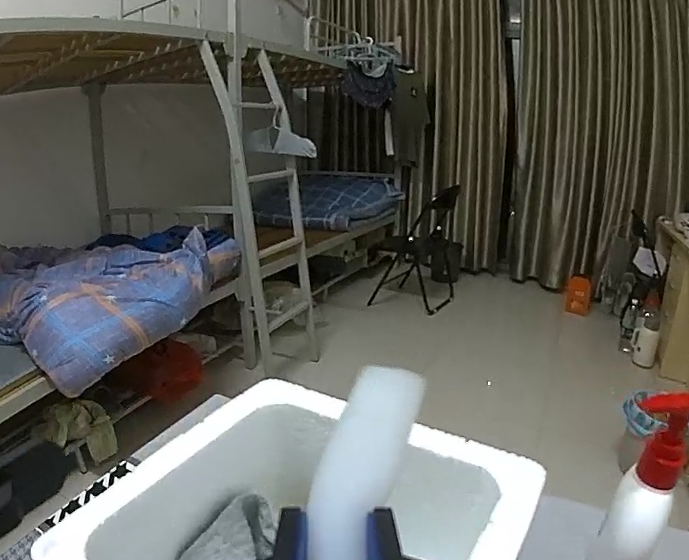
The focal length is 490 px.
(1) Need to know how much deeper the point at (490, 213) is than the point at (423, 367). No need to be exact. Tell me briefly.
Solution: by 1.4 metres
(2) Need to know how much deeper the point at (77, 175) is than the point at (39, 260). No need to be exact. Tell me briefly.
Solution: by 0.5 metres
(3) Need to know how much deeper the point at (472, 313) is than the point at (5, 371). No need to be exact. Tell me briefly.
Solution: by 1.8 metres
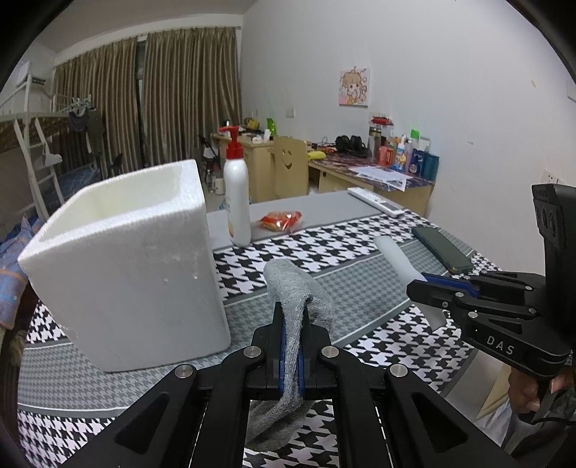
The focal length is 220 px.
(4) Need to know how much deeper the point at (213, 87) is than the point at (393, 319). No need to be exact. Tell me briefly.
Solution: by 2.4 metres
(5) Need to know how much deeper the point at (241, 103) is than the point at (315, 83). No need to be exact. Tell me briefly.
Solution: by 1.5 metres
